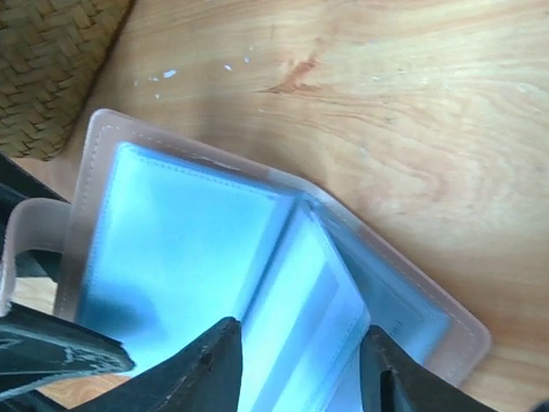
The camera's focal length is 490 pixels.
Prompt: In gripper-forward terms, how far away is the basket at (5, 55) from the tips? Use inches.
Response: 4.9 in

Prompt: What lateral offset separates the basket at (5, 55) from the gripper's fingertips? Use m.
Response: left 0.131 m

